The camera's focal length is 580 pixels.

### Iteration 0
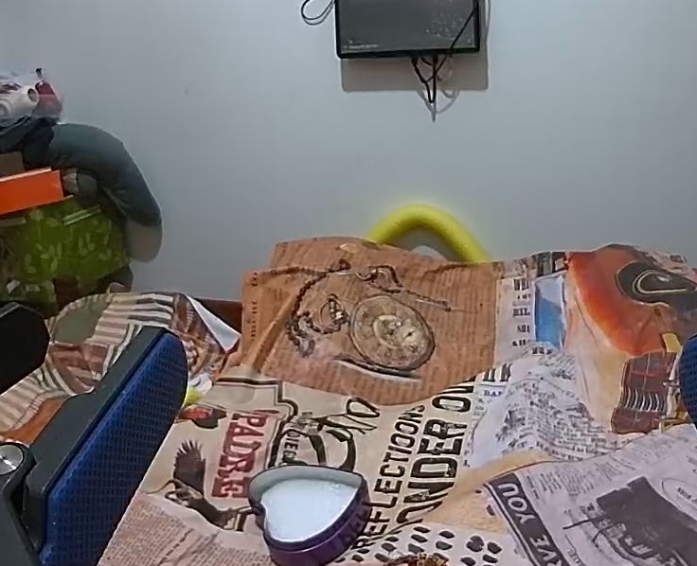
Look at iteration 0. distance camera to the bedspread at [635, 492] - 43 cm
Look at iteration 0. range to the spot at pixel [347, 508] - 45 cm

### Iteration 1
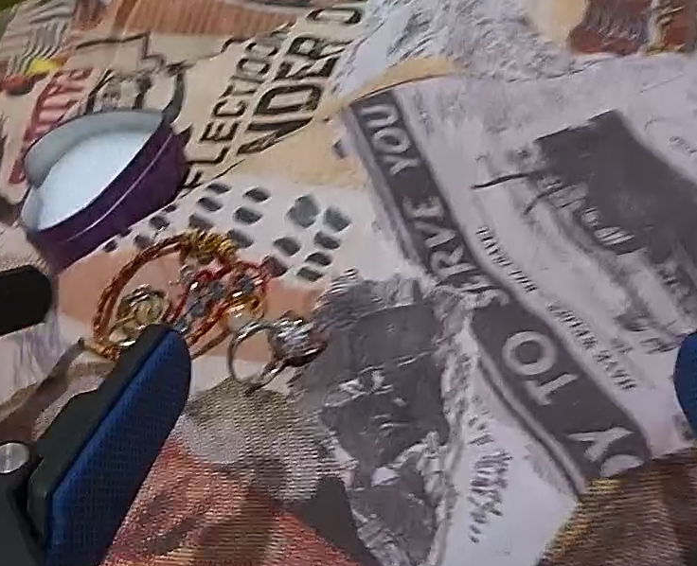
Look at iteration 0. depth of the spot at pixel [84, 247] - 176 cm
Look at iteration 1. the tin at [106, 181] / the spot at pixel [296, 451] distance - 20 cm
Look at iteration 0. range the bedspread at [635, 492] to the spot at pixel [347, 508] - 24 cm
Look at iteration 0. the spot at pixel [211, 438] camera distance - 57 cm
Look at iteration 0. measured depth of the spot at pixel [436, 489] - 49 cm
